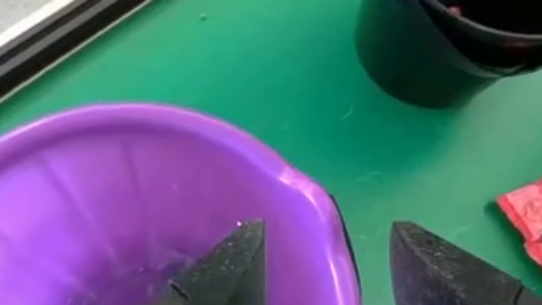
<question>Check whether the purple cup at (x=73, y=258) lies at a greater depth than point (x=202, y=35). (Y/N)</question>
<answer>N.</answer>
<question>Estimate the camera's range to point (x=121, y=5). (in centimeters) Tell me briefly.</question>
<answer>Looking through the camera, point (x=121, y=5) is about 37.1 cm away.</answer>
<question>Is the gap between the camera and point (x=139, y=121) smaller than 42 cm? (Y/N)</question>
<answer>Y.</answer>
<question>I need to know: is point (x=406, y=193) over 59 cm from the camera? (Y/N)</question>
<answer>N.</answer>
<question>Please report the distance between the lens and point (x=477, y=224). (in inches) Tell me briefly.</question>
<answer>Along the camera's viewing axis, point (x=477, y=224) is 13.7 in out.</answer>
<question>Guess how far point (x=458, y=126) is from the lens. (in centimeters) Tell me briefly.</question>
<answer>From the lens, point (x=458, y=126) is about 37.5 cm away.</answer>
